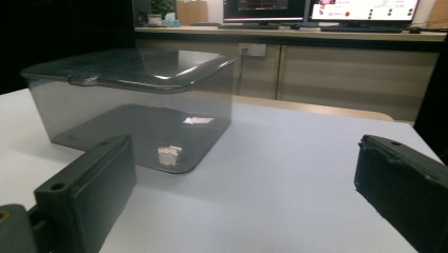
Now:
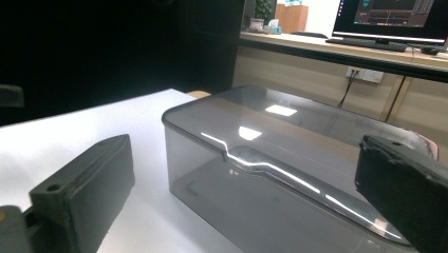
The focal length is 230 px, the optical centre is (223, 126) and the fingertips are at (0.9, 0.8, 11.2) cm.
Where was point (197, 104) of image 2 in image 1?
[60, 60]
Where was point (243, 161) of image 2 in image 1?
[84, 78]
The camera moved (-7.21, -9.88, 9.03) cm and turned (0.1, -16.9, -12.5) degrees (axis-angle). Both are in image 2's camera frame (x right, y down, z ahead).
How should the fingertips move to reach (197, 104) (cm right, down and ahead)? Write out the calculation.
Same point in image 1: (60, 60)
Lens distortion: small
Without the rotation = (60, 60) rotated by (-0.1, 16.9, 12.5) degrees = (161, 47)
Shift in y = 47 - 104 = -57 px
Pixels from centre = 47 - 126 = -79 px
Depth = (focal length * move down - pixels from centre * move ahead) / shift = (230 * (-9.88) - (-79) * 9.03) / (-57) = (-2272.4 - (-713.37)) / (-57) = -1559.03 / (-57) = 27.4 cm
Right of the camera = (x - centre x) * depth / focal length = (197 - 223) * 27.4 / 230 = -3.1 cm
Down from the camera = (y - centre y) * depth / focal length = (104 - 126) * 27.4 / 230 = -2.6 cm
From the fingertips = (right, down, depth) - fingertips = (-3.1, -2.6, 27.4) - (0.9, 0.8, 11.2) = (-4.0, -3.4, 16.2) cm
Between the fingers? no
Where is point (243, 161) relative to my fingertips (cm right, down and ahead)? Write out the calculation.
Same point in image 1: (84, 78)
Lens distortion: small
Without the rotation = (84, 78) rotated by (-0.1, 16.9, 12.5) degrees = (176, 65)
Shift in y = 65 - 161 = -96 px
Pixels from centre = 65 - 126 = -61 px
Depth = (focal length * move down - pixels from centre * move ahead) / shift = (230 * (-9.88) - (-61) * 9.03) / (-96) = (-2272.4 - (-550.83)) / (-96) = -1721.57 / (-96) = 17.9 cm
Right of the camera = (x - centre x) * depth / focal length = (243 - 223) * 17.9 / 230 = 1.6 cm
Down from the camera = (y - centre y) * depth / focal length = (161 - 126) * 17.9 / 230 = 2.7 cm
From the fingertips = (right, down, depth) - fingertips = (1.6, 2.7, 17.9) - (0.9, 0.8, 11.2) = (0.7, 1.9, 6.7) cm
Between the fingers? no
